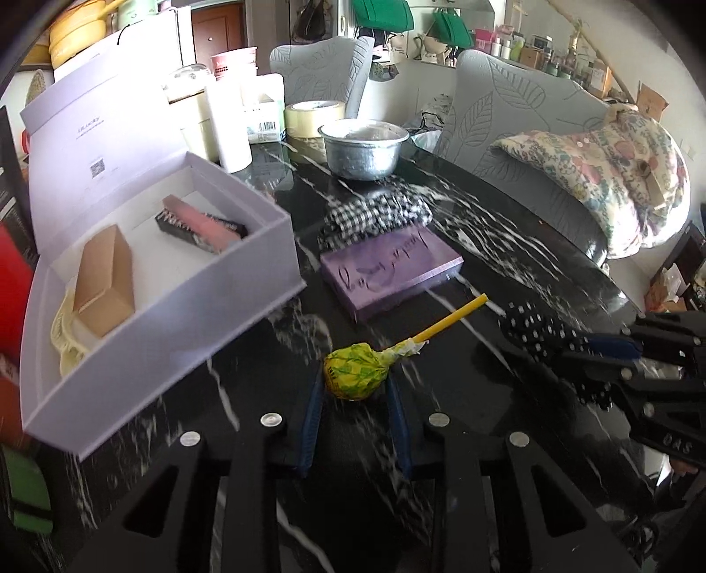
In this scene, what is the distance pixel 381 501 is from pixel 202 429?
0.336 feet

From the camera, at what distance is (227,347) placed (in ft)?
0.51

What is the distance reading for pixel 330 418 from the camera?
0.430ft

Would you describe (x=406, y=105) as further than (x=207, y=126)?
Yes

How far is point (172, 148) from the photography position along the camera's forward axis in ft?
0.73

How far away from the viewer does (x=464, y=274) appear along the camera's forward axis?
0.20 m

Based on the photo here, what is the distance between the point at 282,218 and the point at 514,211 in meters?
0.26

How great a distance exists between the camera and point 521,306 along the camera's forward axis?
135 millimetres

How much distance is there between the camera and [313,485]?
108 millimetres

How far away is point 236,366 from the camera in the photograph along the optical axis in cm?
14.7

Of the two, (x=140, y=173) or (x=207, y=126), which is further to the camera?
(x=207, y=126)

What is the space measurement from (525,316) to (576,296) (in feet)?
0.39

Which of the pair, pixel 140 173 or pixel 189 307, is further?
pixel 140 173

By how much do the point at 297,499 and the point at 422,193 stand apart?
0.28 metres

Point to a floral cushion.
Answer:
(618, 172)

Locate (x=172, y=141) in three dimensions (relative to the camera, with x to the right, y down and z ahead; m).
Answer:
(-0.207, -0.182, 0.222)

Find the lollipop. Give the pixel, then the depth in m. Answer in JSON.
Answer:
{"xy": [356, 371], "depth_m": 0.109}

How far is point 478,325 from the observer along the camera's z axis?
0.548 feet

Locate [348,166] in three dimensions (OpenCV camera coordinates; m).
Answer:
(-0.004, -0.136, 0.255)
